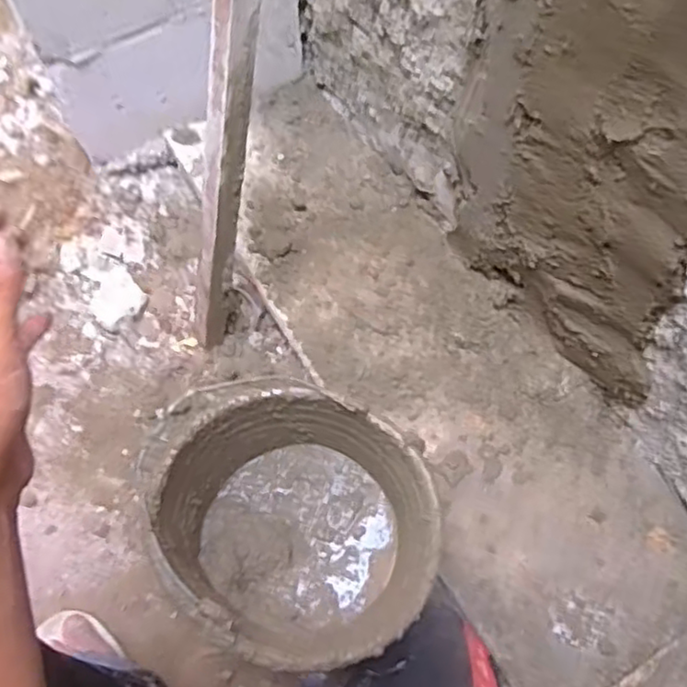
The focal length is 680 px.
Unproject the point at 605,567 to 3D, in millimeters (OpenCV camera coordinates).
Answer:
(312, 267, 806)

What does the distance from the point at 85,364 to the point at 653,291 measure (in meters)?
0.78

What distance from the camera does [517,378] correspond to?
929 mm

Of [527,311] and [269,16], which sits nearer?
[527,311]

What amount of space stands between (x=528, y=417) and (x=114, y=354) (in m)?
0.61

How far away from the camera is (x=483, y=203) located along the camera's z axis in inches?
35.35

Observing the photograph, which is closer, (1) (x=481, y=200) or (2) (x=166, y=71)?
(1) (x=481, y=200)

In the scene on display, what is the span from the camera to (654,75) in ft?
1.88

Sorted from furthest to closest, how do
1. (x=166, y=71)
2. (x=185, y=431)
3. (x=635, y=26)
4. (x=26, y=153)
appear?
(x=26, y=153), (x=166, y=71), (x=185, y=431), (x=635, y=26)

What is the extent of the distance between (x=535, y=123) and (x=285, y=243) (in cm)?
43.9

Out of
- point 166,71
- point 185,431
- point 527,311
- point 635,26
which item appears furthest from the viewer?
point 166,71

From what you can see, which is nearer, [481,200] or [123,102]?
[481,200]

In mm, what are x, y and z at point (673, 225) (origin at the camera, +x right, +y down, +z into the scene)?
(307, -109, 629)

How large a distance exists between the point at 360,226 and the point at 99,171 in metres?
0.47

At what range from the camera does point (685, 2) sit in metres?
0.51

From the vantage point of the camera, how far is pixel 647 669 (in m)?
0.74

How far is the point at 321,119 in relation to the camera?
120.1 centimetres

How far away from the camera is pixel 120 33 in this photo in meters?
1.00

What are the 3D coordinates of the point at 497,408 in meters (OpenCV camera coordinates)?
(0.207, 0.088, 0.915)

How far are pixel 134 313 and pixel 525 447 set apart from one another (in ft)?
1.99

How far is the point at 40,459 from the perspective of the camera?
941 mm

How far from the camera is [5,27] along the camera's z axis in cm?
137.1

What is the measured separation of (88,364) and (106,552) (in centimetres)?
28.5
